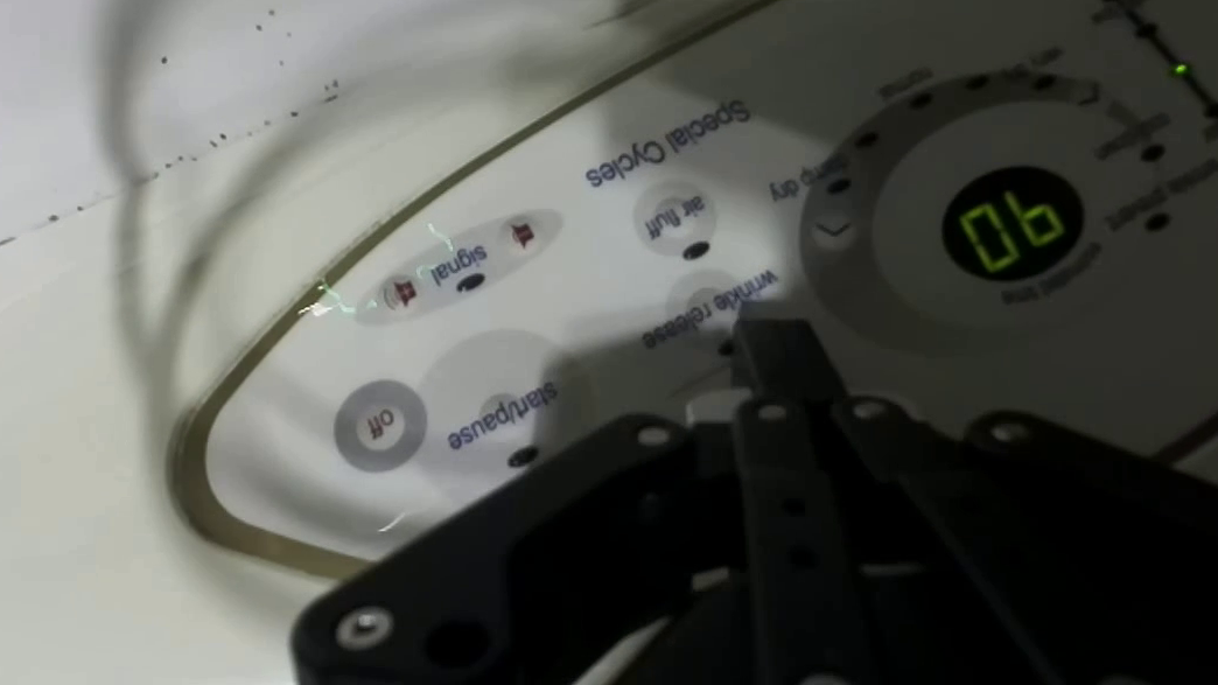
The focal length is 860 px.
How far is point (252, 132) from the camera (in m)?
0.204
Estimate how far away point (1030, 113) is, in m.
0.204
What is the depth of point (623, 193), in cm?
19.8
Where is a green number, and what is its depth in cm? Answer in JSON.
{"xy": [994, 263], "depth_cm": 19.1}
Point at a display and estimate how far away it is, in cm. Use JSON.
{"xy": [1015, 216], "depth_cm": 19.5}
